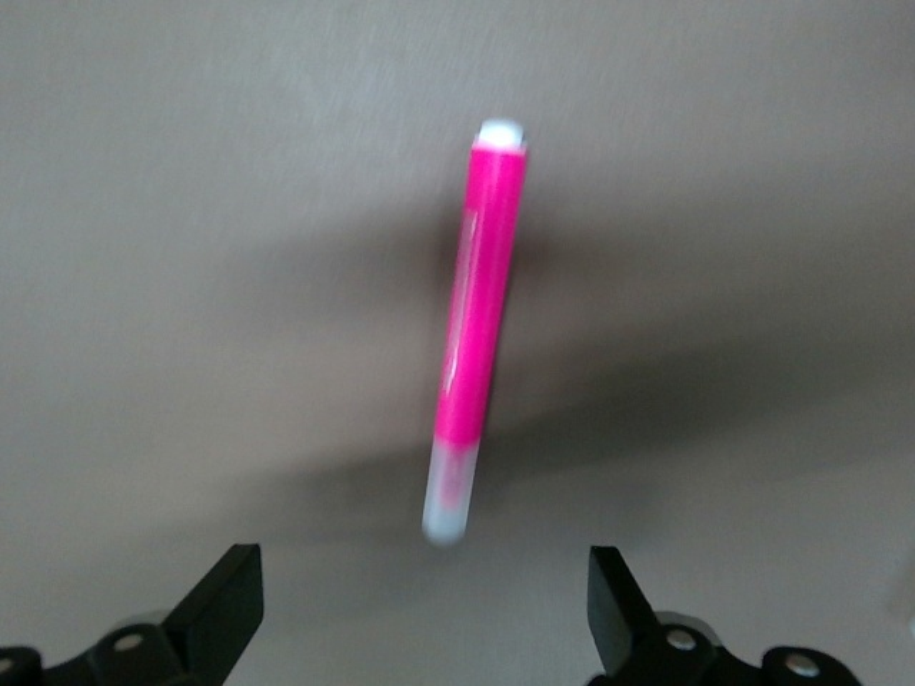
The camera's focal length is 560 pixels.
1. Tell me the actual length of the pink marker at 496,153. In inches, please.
5.3 in.
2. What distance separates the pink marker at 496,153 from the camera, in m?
0.143 m.
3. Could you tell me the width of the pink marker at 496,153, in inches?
0.6 in.
